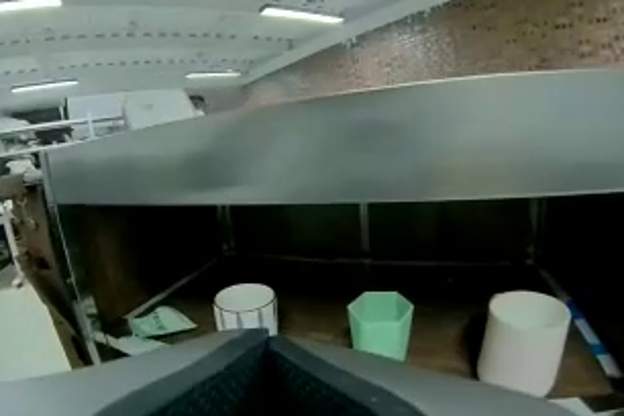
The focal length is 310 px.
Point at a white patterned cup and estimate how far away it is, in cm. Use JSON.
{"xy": [243, 308], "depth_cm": 35.1}
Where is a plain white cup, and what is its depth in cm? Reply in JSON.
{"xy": [523, 343], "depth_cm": 22.3}
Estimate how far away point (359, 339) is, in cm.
30.1
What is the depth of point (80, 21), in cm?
339.0
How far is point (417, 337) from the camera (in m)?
0.37
